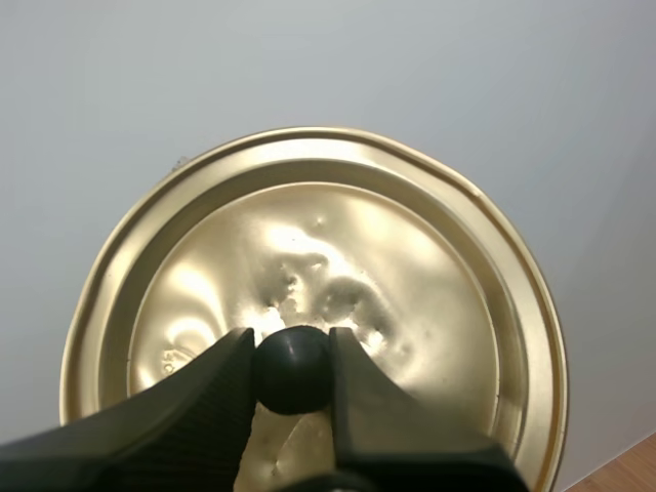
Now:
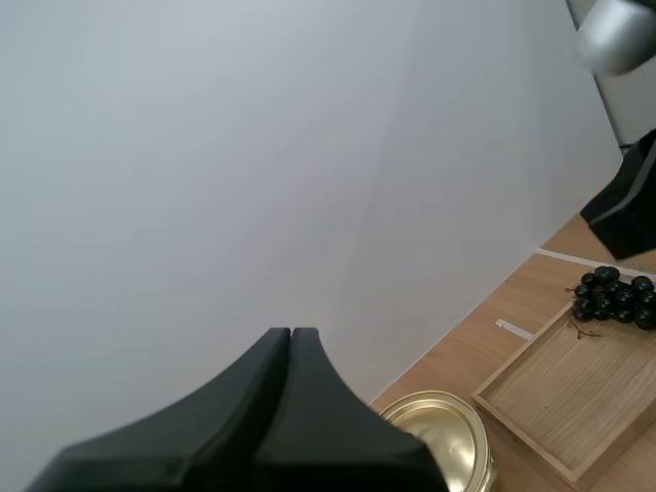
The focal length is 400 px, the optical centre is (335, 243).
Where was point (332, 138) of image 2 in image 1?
[532, 223]
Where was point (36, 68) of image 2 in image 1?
[177, 120]
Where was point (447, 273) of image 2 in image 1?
[629, 389]
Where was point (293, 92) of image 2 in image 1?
[496, 161]
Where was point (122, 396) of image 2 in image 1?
out of view
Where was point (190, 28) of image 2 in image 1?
[379, 69]
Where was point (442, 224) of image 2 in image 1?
[639, 332]
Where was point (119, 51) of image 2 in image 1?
[283, 99]
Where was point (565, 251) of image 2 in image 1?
out of view
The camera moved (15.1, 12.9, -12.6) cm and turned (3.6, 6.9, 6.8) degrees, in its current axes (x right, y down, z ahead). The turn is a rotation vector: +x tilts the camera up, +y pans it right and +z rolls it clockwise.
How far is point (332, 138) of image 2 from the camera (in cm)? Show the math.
In image 1: (532, 223)
Lens distortion: small
Corrected for the turn = (532, 223) rotated by (-3.6, -6.9, -6.8) degrees = (473, 229)
Disparity in x = 473 - 332 = 141 px
Pixels from centre = 473 - 335 = 138 px
Depth = (focal length * move right - pixels from centre * move ahead) / disparity = (400 * 15.1 - 138 * (-12.6)) / 141 = (6040 - (-1738.8)) / 141 = 7778.8 / 141 = 55.2 cm
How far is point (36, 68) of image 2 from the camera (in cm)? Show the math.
In image 1: (177, 120)
Lens distortion: small
Corrected for the turn = (177, 120) rotated by (-3.6, -6.9, -6.8) degrees = (109, 164)
Disparity in y = 164 - 68 = 96 px
Pixels from centre = 164 - 243 = -79 px
Depth = (focal length * move down - pixels from centre * move ahead) / disparity = (400 * 12.9 - (-79) * (-12.6)) / 96 = (5160 - 995.4) / 96 = 4164.6 / 96 = 43.4 cm
